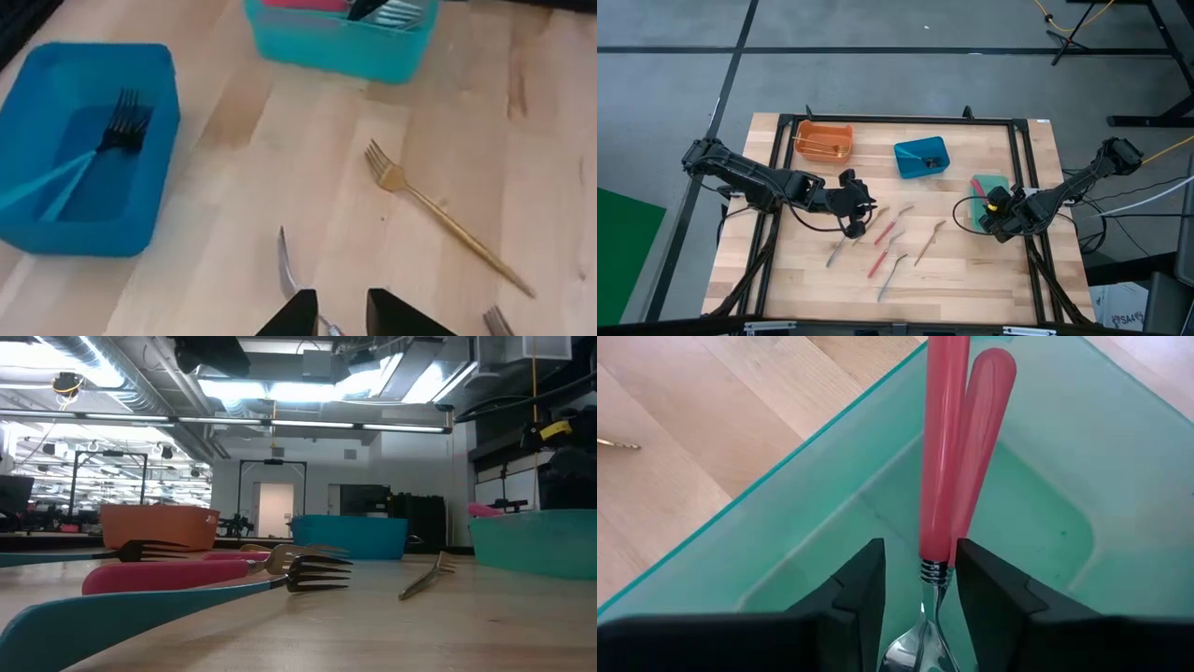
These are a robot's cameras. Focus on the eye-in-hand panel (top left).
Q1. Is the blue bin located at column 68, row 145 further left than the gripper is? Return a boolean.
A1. true

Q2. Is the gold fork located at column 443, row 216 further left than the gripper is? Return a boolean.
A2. false

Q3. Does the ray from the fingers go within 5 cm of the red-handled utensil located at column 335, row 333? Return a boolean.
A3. false

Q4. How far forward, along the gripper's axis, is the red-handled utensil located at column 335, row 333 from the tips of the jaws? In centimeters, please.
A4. 16.7 cm

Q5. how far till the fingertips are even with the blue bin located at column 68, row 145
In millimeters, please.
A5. 314 mm

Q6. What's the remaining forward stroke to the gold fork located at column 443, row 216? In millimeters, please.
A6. 252 mm

